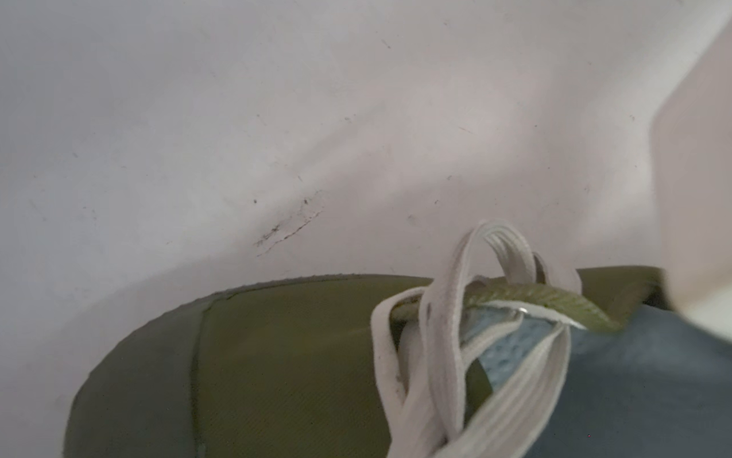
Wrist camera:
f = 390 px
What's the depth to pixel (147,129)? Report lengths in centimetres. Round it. approx. 20 cm
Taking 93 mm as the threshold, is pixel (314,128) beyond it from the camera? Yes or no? yes
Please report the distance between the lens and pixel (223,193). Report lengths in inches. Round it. approx. 8 in
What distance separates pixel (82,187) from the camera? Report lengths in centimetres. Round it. approx. 20 cm
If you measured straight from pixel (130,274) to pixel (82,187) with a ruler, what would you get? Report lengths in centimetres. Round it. approx. 4 cm
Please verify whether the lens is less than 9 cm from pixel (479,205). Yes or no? no
